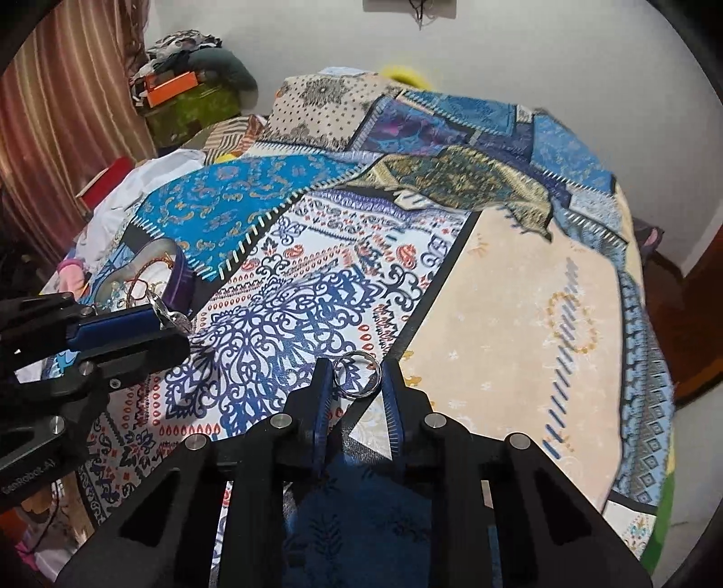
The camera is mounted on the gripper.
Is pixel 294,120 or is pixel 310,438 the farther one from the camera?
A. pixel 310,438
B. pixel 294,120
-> B
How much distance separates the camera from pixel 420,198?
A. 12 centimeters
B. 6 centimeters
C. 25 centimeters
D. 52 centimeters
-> C
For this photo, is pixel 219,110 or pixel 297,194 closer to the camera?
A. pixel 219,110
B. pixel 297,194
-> B
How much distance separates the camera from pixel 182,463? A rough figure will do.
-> 6 centimeters
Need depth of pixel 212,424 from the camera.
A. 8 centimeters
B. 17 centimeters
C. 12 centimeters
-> C
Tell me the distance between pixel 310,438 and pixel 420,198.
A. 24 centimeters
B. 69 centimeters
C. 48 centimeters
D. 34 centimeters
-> A
